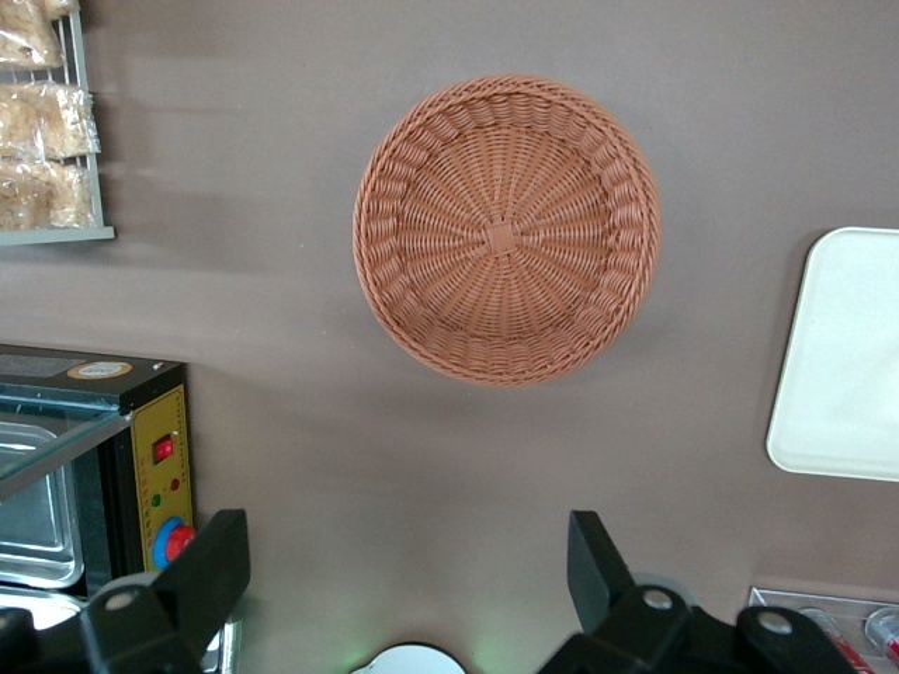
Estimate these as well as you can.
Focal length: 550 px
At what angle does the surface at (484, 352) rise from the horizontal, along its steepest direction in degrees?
55
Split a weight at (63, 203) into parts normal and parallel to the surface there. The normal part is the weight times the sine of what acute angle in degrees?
78
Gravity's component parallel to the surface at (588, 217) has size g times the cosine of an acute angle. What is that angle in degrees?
87
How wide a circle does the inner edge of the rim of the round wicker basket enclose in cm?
27.3
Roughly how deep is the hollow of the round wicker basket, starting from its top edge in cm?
4.6
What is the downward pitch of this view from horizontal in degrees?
75
